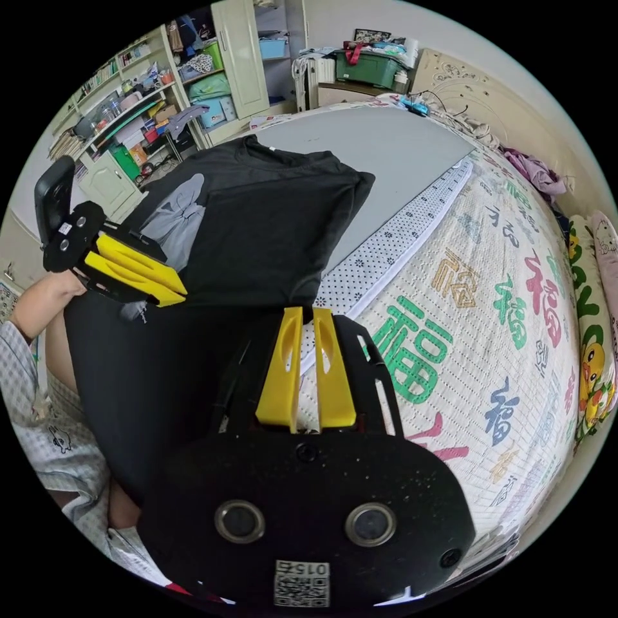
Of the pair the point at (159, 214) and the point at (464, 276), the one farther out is the point at (159, 214).
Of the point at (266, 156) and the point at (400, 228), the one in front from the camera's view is the point at (400, 228).
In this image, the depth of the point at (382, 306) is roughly 27.8 centimetres.
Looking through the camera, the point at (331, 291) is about 28.2 centimetres away.
